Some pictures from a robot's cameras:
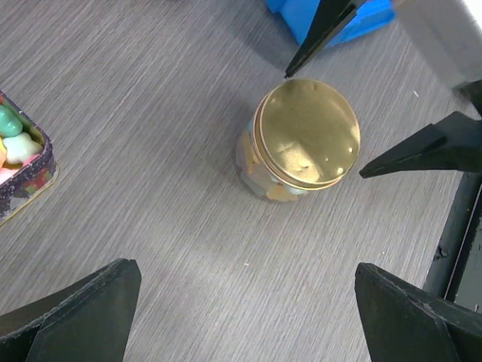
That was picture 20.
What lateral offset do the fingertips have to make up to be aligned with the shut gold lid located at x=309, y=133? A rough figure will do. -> 5 cm to the right
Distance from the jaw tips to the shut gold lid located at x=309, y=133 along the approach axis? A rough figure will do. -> 15 cm
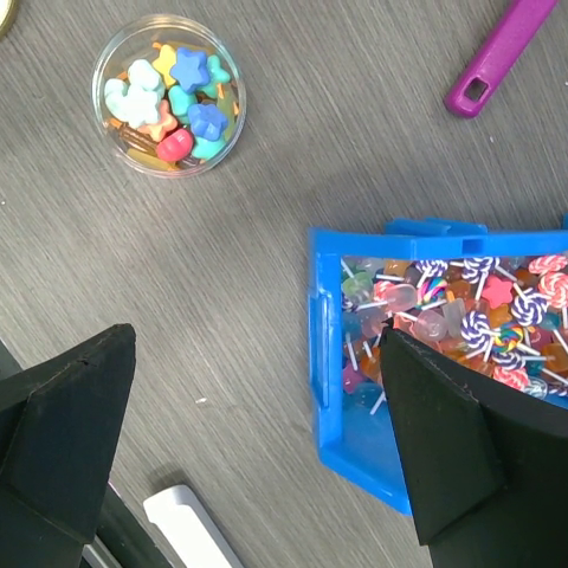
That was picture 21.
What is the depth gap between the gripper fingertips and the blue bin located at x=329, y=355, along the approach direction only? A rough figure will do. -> 7 cm
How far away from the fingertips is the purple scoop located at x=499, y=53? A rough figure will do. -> 26 cm
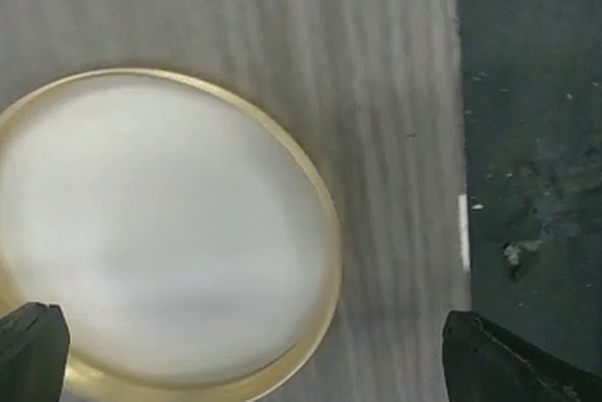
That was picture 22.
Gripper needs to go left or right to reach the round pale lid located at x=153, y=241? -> left
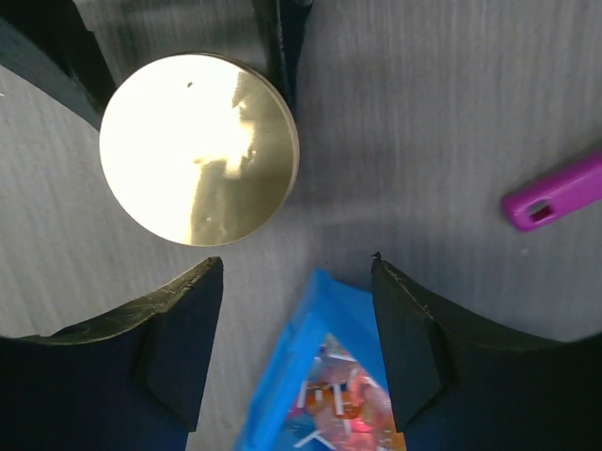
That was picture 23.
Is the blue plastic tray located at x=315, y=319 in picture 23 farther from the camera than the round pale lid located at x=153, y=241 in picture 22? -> yes
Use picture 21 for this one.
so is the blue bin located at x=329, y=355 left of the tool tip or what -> no
